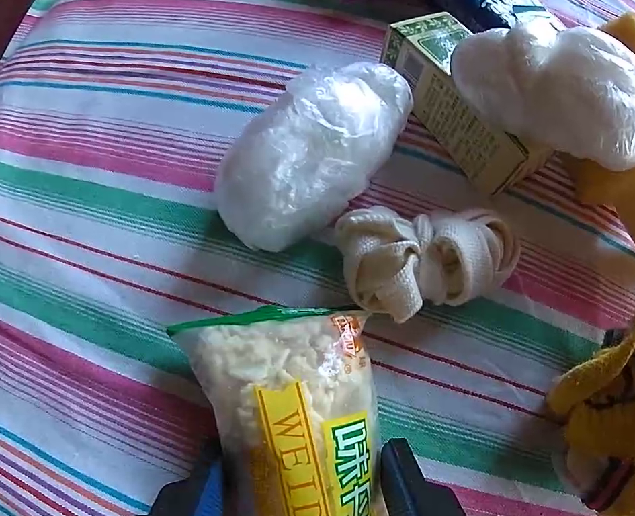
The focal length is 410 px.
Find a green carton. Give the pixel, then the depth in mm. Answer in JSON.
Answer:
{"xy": [457, 108], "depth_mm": 135}

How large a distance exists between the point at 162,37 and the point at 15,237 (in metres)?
0.120

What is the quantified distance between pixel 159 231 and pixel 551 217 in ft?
0.496

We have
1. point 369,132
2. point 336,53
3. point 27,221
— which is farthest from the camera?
point 336,53

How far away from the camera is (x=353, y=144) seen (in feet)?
0.392

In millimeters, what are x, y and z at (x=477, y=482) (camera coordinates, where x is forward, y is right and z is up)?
(116, 55, -73)

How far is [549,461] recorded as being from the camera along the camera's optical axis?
11.8 cm

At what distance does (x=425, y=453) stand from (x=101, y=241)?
140 mm

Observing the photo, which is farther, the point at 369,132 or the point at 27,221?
the point at 27,221

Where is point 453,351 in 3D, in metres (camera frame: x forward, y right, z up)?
(0.132, 0.046, -0.030)

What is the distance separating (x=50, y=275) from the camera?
5.48 inches

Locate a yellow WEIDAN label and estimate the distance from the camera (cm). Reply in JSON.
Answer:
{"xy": [308, 455], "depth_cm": 9.4}

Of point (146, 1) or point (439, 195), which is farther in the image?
point (146, 1)

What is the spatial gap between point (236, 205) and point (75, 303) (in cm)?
7.5

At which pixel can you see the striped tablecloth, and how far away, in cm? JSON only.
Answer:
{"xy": [93, 220], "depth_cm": 14.7}

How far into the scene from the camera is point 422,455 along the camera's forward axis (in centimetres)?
12.0

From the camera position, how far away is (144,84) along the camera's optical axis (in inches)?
6.68

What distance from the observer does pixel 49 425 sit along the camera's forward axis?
12.0cm

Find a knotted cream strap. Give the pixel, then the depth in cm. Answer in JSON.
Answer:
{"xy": [422, 260], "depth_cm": 11.7}

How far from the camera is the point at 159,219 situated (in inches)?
5.79

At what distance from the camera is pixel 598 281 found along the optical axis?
0.458 ft
